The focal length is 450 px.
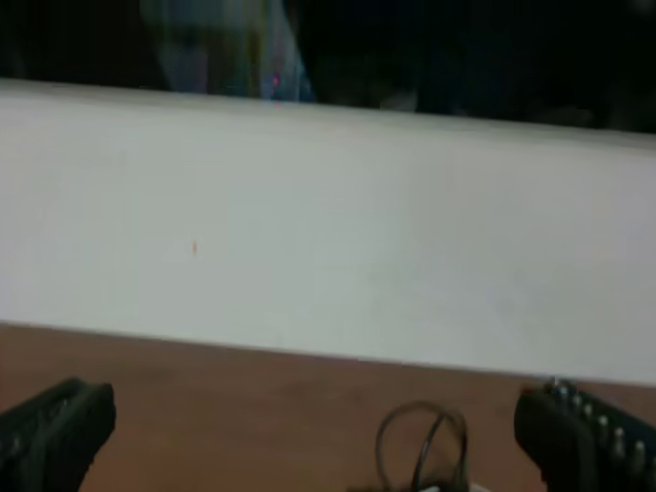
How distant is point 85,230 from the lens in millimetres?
648

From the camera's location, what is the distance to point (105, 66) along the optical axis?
61.2cm

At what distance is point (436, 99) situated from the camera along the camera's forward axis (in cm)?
61.4

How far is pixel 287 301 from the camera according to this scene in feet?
2.197

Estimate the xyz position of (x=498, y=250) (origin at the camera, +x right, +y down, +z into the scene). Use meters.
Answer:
(0.243, 0.007, 0.639)

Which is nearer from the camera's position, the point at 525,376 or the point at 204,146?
the point at 204,146

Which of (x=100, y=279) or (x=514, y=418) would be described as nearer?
(x=514, y=418)

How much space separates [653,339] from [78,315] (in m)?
0.894

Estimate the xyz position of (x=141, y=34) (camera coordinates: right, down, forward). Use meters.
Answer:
(-0.257, -0.291, 0.600)

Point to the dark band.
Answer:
(425, 55)

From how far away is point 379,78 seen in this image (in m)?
0.609

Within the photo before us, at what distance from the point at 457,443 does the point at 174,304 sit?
444mm

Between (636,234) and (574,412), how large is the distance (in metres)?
0.672

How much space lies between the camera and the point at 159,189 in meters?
0.625

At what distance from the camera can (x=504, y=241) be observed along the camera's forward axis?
2.083 feet

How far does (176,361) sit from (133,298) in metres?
0.122

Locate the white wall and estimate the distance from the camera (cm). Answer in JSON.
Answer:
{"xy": [354, 234], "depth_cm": 63.6}

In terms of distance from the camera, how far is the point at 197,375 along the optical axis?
0.625 meters

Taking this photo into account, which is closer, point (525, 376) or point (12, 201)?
point (12, 201)
